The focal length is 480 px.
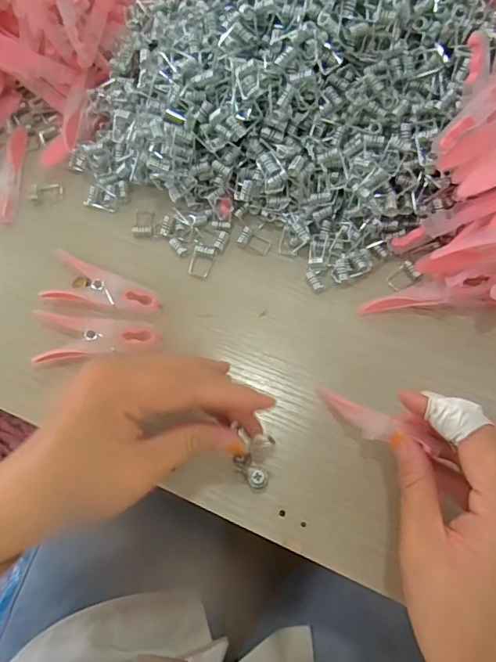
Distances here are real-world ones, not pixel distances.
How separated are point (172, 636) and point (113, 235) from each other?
0.341m

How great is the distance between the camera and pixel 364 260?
32.1 centimetres

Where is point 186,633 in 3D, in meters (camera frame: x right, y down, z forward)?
(-0.054, 0.265, 0.420)

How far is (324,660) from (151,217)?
0.401 m

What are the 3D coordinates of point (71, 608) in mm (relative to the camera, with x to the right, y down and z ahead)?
(-153, 241, 417)

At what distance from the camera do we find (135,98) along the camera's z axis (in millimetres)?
348

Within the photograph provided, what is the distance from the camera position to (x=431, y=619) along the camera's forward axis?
205mm

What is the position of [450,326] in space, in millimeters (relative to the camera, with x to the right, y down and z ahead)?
(132, -3, 313)

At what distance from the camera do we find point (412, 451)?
0.239m

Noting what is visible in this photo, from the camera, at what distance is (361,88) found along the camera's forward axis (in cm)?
31.3

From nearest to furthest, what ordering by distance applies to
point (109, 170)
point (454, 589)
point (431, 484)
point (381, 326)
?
point (454, 589)
point (431, 484)
point (381, 326)
point (109, 170)

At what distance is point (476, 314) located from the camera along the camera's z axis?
0.316 m

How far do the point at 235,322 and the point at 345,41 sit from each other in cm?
19.3

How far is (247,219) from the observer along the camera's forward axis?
347 mm

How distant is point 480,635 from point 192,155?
0.307m

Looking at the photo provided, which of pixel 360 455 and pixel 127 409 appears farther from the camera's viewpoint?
pixel 360 455

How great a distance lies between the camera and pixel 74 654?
0.388m

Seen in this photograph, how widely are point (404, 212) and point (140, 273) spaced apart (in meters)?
0.184

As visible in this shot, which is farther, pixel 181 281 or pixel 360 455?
pixel 181 281

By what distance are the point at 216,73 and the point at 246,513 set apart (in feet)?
0.903

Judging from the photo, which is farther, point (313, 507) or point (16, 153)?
point (16, 153)

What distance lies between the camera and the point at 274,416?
0.295 m

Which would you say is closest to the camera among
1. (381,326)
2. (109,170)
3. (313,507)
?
(313,507)
